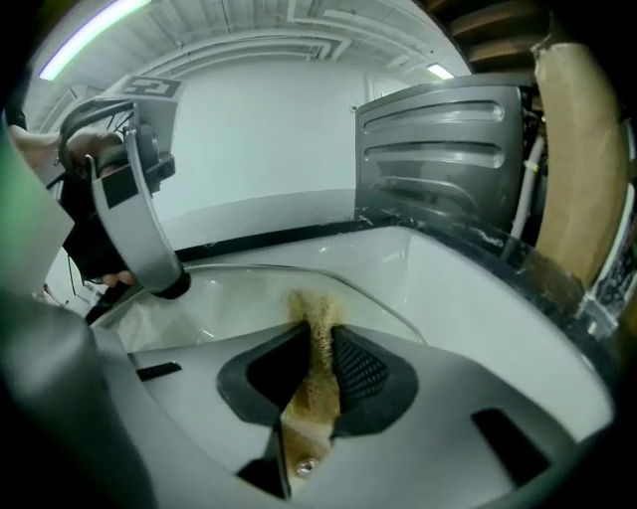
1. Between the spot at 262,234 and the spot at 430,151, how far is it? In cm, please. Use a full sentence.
As the crow flies, the spot at 430,151 to the spot at 262,234 is 41.9 cm.
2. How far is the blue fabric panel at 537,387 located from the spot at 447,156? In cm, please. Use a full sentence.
I can't spot any blue fabric panel.
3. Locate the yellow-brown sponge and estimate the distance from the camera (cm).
317,343, 9.7 cm
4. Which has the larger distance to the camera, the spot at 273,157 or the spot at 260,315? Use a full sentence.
Checking the spot at 273,157 against the spot at 260,315, the farther from the camera turns out to be the spot at 273,157.
